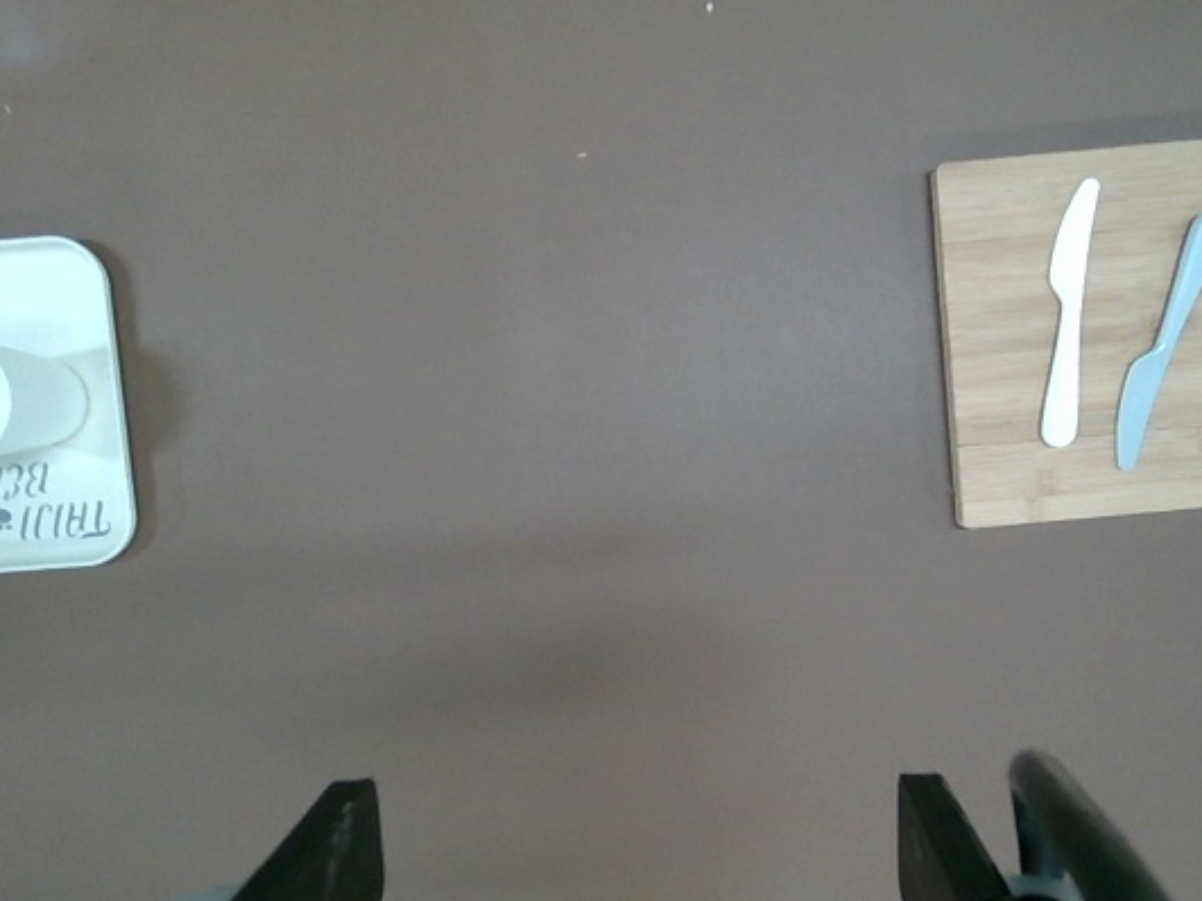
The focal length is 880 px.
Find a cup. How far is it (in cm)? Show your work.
Location: (23, 397)
Edge pixels: (27, 354), (27, 449)
Apparent span = 449 - 354 = 95 px
Physical span ≈ 5.9 cm
Distance = focal length * physical span / apparent span = 880 * 5.9 / 95 = 54.7 cm
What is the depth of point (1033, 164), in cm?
56.0
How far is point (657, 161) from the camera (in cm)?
57.7
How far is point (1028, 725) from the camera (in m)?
0.60
